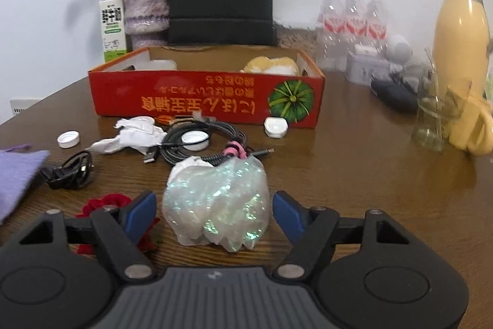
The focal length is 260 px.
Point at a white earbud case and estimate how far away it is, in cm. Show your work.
Position in the image: (275, 127)
Opposite edges: (264, 127), (288, 128)
Span in pixels = sqrt((288 - 264)**2 + (128 - 127)**2) = 24 px
Real span ~ 3.0 cm
Depth = focal length * real span / span in pixels = 260 * 3.0 / 24 = 32.5 cm
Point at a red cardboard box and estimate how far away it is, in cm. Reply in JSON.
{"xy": [207, 100], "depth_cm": 33.1}
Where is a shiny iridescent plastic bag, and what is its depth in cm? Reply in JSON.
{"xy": [215, 201], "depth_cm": 14.4}
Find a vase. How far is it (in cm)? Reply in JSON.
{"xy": [146, 14], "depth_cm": 58.9}
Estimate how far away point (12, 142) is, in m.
0.309
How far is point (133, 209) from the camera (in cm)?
10.9
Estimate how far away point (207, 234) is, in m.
0.146
